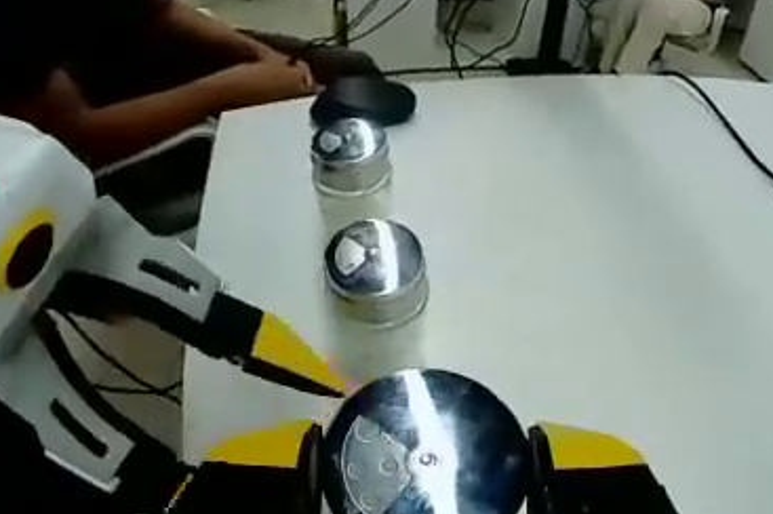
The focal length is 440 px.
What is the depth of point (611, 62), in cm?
174.2
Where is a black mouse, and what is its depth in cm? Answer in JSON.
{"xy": [371, 97], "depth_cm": 40.8}
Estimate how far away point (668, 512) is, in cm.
5.9
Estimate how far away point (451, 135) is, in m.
0.402
